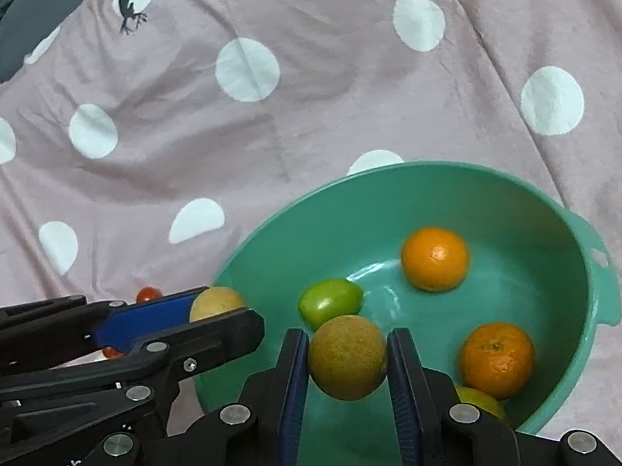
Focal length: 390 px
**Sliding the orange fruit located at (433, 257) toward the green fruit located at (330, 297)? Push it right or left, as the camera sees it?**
Left

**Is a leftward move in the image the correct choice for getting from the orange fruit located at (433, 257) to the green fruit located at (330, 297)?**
Yes

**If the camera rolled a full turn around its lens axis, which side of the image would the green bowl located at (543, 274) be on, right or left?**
Right

